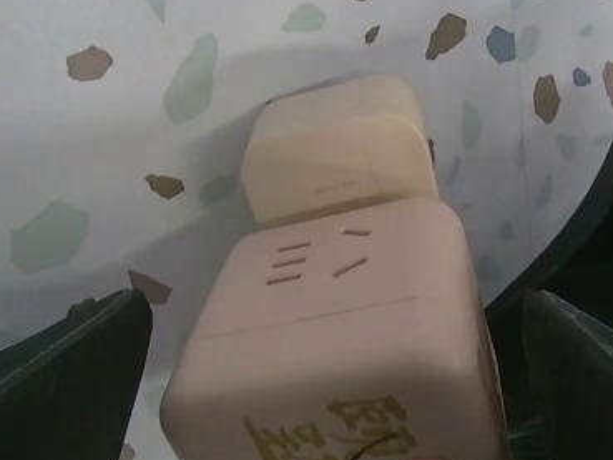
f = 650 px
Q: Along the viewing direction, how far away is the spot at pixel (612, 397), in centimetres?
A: approximately 9.2 cm
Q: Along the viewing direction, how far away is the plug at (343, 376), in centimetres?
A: approximately 10.4 cm
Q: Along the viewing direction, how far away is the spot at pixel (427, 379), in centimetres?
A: approximately 10.1 cm
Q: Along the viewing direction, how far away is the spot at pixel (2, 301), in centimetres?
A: approximately 16.1 cm
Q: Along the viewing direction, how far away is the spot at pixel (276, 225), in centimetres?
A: approximately 16.2 cm
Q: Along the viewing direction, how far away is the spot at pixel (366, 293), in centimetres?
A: approximately 11.9 cm
